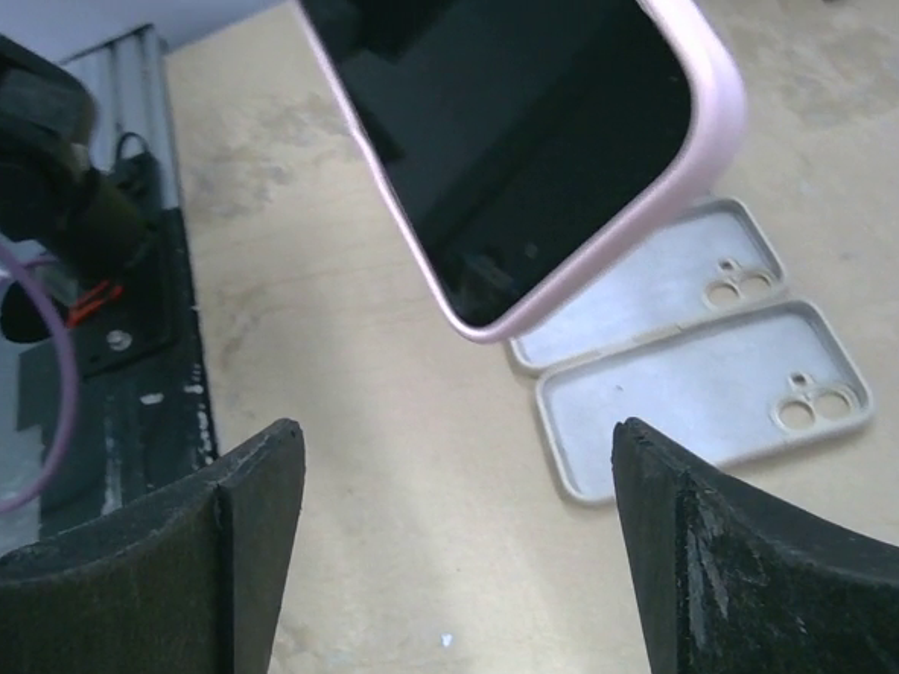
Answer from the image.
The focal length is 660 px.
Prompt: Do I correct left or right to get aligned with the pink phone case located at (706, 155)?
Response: It's right for the pink phone case located at (706, 155).

